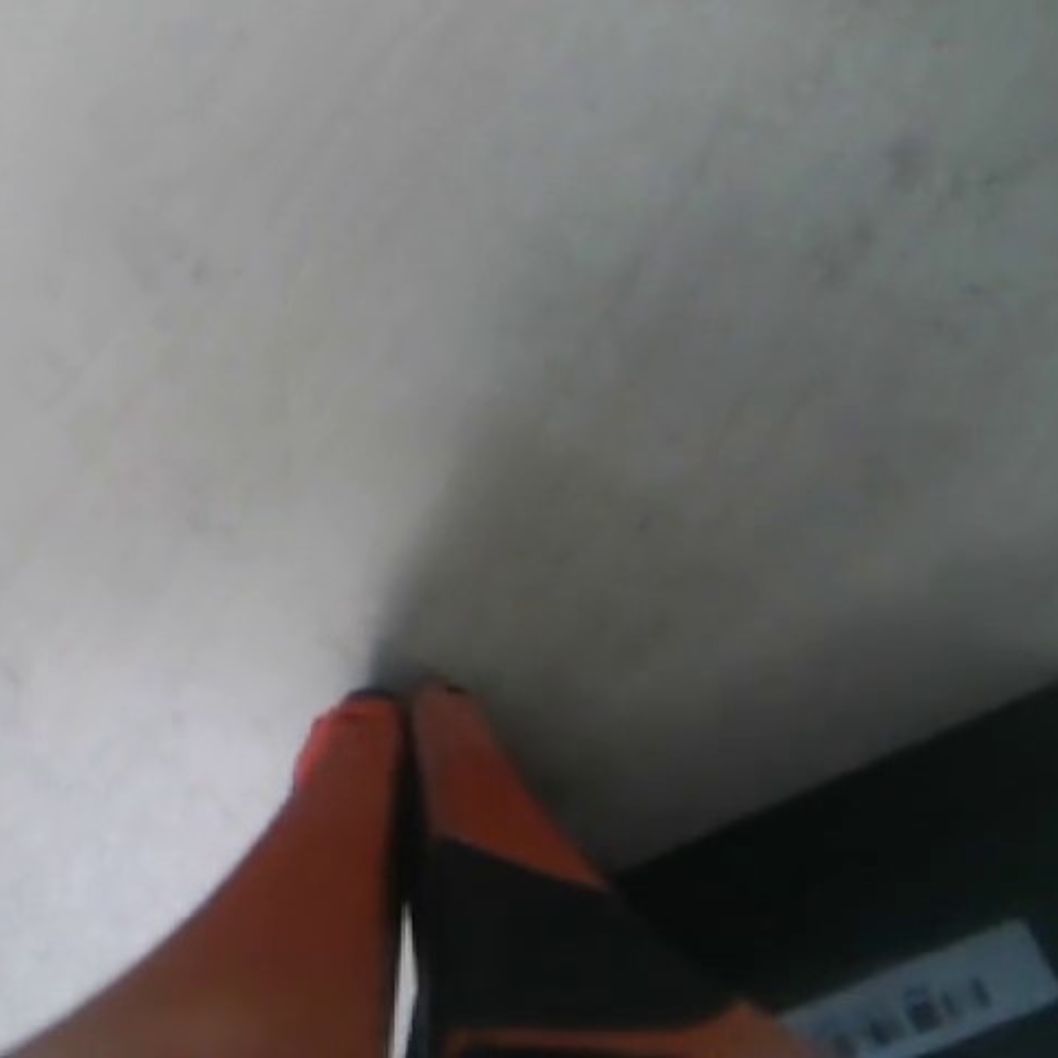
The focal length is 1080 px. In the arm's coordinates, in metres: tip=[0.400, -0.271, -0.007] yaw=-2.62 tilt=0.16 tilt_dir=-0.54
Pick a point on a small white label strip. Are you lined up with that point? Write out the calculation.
Small white label strip: at (990, 979)
Where the gripper would land: (412, 765)
Gap right in the picture ≈ 0.050 m
Gap up in the picture ≈ -0.005 m
Picture right, in the arm's axes = (cos(yaw), sin(yaw)) = (cos(-2.62), sin(-2.62)) = (-0.867, -0.498)
Picture up, in the arm's axes = (-sin(yaw), cos(yaw)) = (0.498, -0.867)
Move = gap right × picture right + gap up × picture up = 0.050 × (-0.867, -0.498) + (-0.005) × (0.498, -0.867) = (-0.046, -0.021) m
Goal = tip + move = (0.400, -0.271) + (-0.046, -0.021) = (0.354, -0.292) m
Distance to move = √((-0.046)² + (-0.021)²) = 0.051 m
Lined up (within 0.02 m)? 0.051 ≥ 0.02, so no
